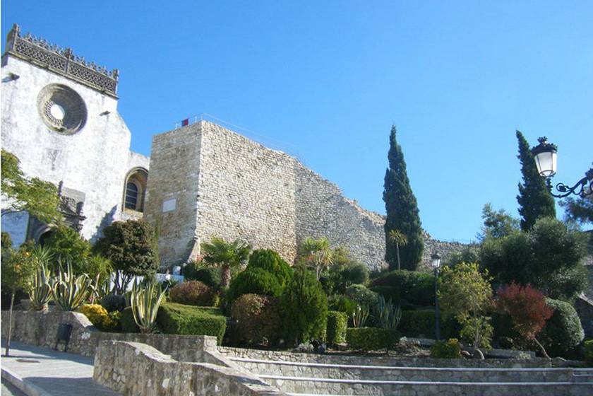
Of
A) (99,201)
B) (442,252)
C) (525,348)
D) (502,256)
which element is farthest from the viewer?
(442,252)

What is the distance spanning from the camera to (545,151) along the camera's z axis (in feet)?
22.7

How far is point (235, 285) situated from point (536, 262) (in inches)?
499

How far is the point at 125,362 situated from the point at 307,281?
6.06 meters

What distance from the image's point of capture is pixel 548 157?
689 cm

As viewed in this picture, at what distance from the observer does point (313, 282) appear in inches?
507

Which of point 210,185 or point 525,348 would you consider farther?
point 210,185

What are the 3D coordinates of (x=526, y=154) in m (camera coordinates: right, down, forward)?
(12.05, -2.27, 28.09)

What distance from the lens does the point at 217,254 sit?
20.2 metres

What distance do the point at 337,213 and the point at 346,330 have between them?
17143 mm

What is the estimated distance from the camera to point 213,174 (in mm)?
26016

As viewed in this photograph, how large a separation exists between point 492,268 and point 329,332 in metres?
9.82

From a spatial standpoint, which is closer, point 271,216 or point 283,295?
point 283,295

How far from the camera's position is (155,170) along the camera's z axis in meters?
27.4

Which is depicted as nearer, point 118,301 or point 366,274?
point 118,301

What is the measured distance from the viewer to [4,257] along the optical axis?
13.7 meters

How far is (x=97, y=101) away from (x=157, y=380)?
22391mm

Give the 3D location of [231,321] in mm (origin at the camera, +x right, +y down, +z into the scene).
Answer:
(-1478, 2818, 12297)

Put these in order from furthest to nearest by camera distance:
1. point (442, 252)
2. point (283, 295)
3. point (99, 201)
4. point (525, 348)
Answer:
1. point (442, 252)
2. point (99, 201)
3. point (525, 348)
4. point (283, 295)

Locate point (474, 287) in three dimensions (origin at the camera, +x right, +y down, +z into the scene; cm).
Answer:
(478, 241, 1448)

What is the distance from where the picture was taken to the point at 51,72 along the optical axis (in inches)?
963

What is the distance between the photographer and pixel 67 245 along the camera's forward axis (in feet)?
57.7

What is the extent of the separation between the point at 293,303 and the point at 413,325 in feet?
21.9
